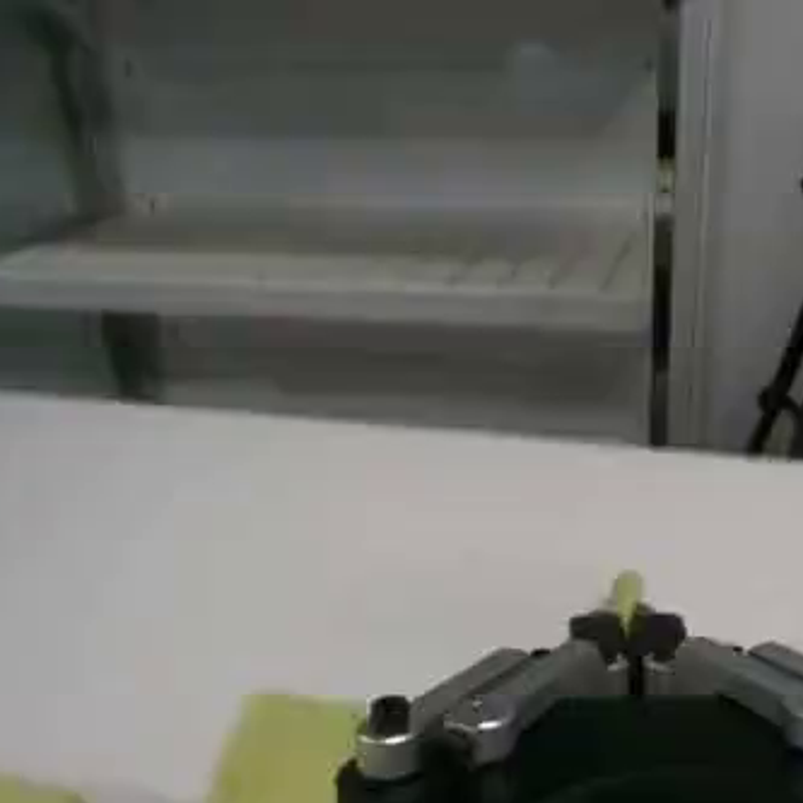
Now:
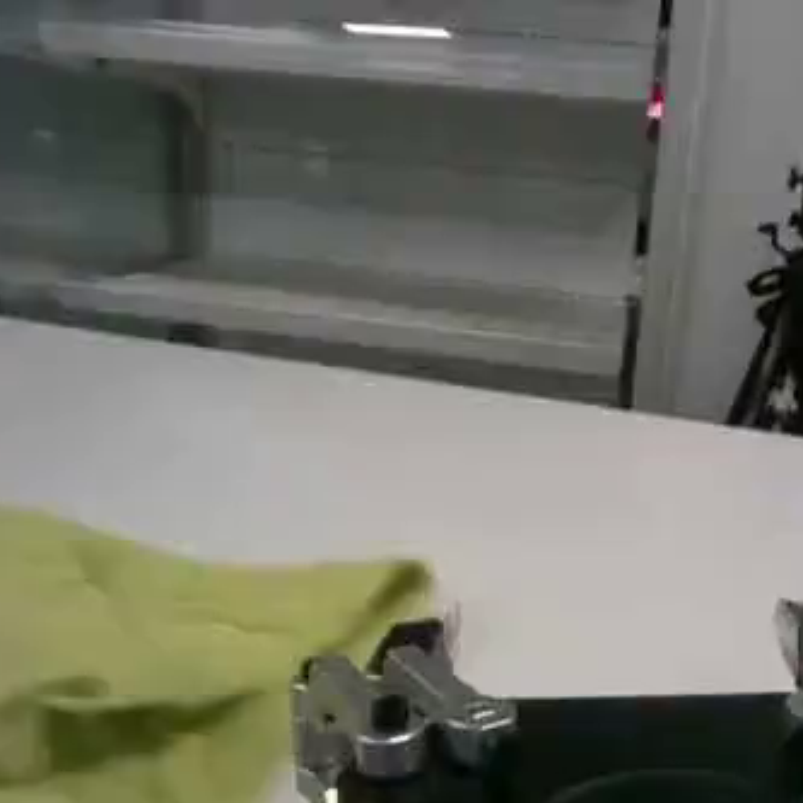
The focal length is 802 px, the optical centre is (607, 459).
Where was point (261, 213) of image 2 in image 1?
[187, 152]
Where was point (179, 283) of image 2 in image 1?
[86, 255]
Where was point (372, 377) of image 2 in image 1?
[263, 421]
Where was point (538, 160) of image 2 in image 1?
[519, 45]
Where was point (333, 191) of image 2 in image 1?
[269, 115]
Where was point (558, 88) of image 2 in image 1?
out of view
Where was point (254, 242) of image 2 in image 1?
[184, 190]
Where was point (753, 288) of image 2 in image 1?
out of view
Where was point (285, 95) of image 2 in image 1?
out of view
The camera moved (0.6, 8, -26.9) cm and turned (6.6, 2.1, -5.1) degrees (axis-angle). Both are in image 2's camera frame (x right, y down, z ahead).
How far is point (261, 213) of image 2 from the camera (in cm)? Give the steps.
In image 1: (187, 152)
Lens distortion: small
Corrected for the turn = (187, 152) rotated by (-6.6, -2.1, 5.1) degrees = (191, 213)
Shift in x = 191 - 261 = -70 px
Pixels from centre = 191 - 607 = -416 px
Depth = (focal length * move right - pixels from centre * move ahead) / shift = (802 * 0.6 - (-416) * (-26.9)) / (-70) = (481.2 - 11190.4) / (-70) = -10709.2 / (-70) = 153.0 cm
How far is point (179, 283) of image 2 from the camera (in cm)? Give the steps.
In image 1: (86, 255)
Lens distortion: small
Corrected for the turn = (86, 255) rotated by (-6.6, -2.1, 5.1) degrees = (74, 301)
Shift in x = 74 - 179 = -105 px
Pixels from centre = 74 - 607 = -533 px
Depth = (focal length * move right - pixels from centre * move ahead) / shift = (802 * 0.6 - (-533) * (-26.9)) / (-105) = (481.2 - 14337.7) / (-105) = -13856.5 / (-105) = 132.0 cm
